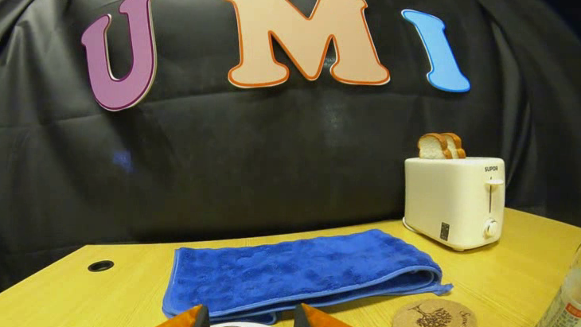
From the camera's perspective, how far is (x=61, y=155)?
16.37 inches

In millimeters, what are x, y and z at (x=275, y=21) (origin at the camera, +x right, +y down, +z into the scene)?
(-18, -357, 478)

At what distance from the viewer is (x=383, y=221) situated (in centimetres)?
55.5

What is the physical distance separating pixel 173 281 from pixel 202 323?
0.188 meters

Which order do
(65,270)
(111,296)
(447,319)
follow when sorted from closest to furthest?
(447,319), (111,296), (65,270)

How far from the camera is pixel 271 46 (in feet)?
1.562

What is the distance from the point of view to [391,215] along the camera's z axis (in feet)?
1.822

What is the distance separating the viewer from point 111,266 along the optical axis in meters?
0.332

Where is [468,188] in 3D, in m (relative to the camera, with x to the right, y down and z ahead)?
(0.267, 0.030, 0.311)

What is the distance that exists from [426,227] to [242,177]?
373 millimetres

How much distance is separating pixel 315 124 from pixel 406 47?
1.168 ft

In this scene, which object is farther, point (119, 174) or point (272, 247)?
point (119, 174)

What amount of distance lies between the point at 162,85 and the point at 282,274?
1.497 feet

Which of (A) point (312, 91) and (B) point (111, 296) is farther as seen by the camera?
(A) point (312, 91)

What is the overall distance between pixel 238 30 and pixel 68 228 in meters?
0.652

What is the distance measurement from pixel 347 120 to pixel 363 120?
3.7cm

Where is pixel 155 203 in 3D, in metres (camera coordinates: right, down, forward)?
(-0.279, 0.088, 0.469)

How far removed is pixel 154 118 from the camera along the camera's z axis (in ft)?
1.506

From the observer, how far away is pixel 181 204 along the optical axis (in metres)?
0.479

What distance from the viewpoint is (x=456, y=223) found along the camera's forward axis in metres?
0.325

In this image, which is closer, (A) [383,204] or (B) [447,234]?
(B) [447,234]

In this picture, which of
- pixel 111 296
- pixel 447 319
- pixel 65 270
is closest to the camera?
pixel 447 319

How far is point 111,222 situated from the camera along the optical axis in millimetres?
449
